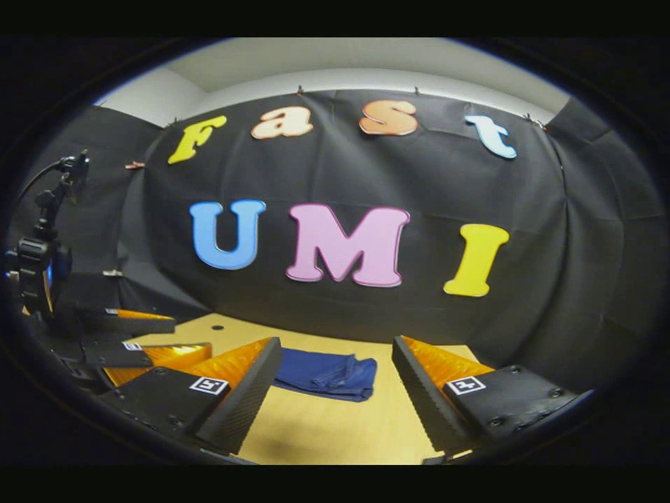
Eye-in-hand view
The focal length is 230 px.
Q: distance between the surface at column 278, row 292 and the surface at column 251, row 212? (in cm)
36.3 centimetres.
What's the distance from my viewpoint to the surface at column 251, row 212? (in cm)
80.7 centimetres.
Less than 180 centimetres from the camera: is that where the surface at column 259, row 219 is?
Yes.
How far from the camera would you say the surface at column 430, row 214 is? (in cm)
70.5 centimetres.
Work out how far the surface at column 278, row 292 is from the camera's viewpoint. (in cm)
79.9 centimetres.
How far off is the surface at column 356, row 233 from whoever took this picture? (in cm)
74.2 centimetres.
